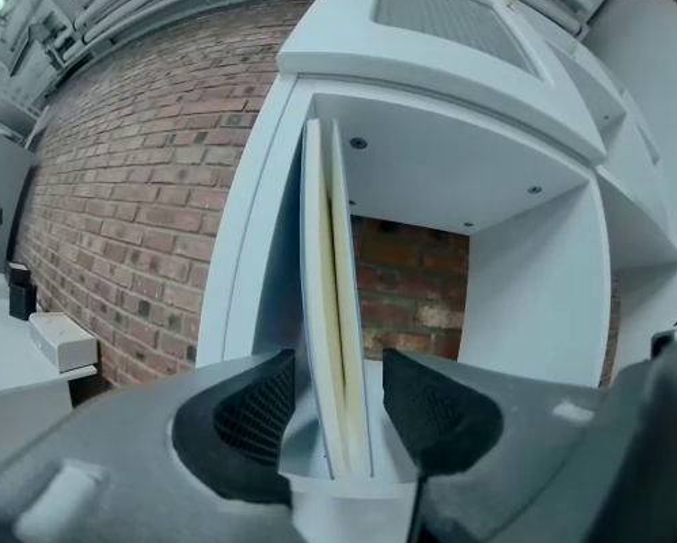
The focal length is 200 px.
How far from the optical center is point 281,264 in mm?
118

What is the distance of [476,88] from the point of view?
0.088 meters

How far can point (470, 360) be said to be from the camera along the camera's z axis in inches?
10.81

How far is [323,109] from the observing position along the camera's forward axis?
4.53 inches

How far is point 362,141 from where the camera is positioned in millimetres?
145

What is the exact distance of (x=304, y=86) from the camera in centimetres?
10.3

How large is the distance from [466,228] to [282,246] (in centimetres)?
29.9

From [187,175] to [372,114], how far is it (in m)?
0.516

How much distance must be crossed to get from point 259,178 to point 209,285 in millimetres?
61

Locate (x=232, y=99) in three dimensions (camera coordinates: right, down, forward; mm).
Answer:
(-308, -478, 430)

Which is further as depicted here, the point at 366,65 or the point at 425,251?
the point at 425,251

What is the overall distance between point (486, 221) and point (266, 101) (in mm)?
304

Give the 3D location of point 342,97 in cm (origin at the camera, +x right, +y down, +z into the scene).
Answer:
(0.2, -11.1, 10.4)

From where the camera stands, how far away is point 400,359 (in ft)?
0.288

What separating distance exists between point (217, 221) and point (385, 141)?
15.82 inches

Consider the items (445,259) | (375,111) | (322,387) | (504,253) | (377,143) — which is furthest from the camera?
(445,259)

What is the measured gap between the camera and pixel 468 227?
0.933 feet

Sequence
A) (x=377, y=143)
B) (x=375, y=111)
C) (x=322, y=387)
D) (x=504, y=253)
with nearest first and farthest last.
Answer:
1. (x=322, y=387)
2. (x=375, y=111)
3. (x=377, y=143)
4. (x=504, y=253)

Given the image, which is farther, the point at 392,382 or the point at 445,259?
the point at 445,259

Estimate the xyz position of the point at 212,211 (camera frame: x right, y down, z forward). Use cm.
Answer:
(-28.4, -13.0, 40.7)

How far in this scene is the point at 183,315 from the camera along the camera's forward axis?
39.1 centimetres

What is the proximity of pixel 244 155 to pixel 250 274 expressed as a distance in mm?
67

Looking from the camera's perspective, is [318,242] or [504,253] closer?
[318,242]
